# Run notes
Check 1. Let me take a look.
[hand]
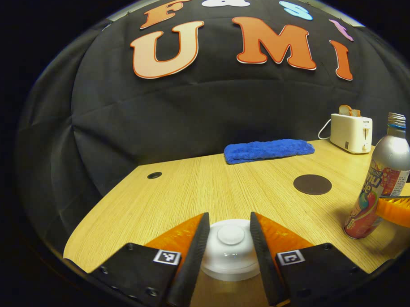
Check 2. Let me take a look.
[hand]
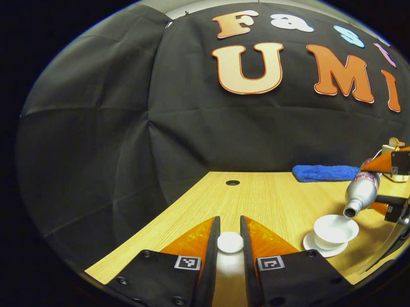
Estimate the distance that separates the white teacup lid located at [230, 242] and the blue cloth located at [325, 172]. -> 54 cm
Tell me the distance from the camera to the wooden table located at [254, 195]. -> 41 cm
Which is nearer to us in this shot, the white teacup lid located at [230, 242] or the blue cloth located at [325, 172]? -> the white teacup lid
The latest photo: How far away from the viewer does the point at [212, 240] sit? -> 9 cm
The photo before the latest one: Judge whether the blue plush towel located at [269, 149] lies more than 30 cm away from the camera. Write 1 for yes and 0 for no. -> 1
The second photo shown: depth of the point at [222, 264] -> 7 cm
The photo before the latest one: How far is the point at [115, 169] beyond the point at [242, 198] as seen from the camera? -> 31 cm
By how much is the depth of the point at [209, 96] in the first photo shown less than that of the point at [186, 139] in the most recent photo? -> 16 cm
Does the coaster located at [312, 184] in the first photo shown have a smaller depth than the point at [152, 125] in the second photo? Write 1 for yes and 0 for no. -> 1
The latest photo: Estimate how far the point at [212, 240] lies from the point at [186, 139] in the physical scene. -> 59 cm
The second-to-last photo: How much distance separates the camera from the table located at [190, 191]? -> 34 cm
